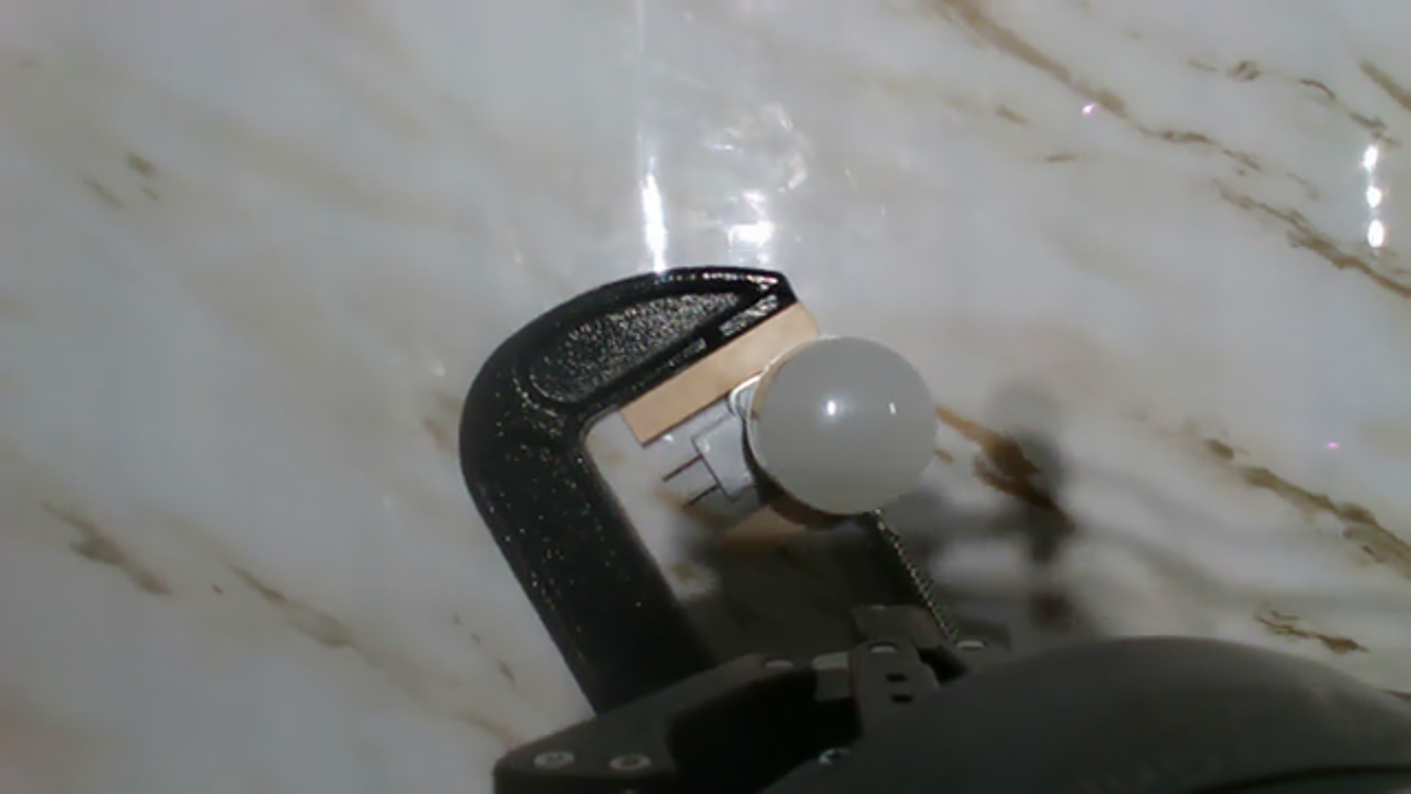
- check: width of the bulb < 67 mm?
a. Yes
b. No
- a
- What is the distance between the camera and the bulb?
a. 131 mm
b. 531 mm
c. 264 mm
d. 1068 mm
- c
